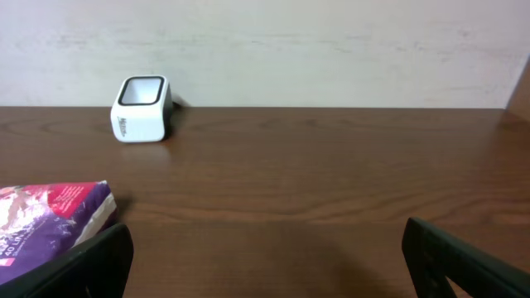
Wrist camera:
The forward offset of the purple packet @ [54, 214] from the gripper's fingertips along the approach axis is 12.7 centimeters.
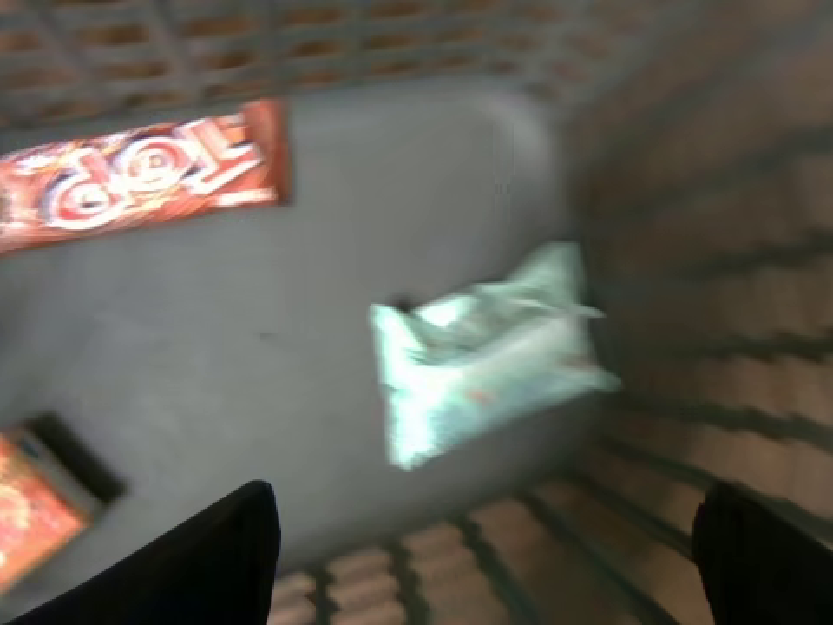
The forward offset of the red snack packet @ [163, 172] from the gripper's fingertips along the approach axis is 19.0 centimeters.
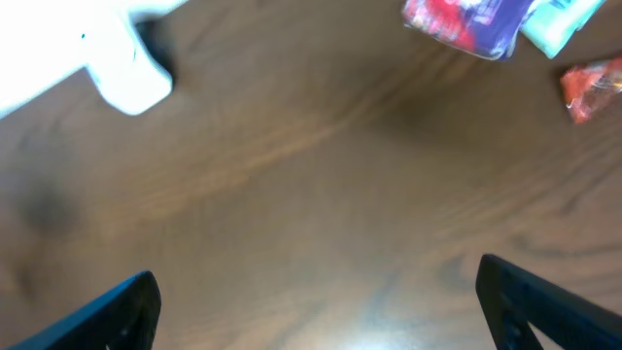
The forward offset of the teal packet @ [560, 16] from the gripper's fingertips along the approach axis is 28.5 centimeters.
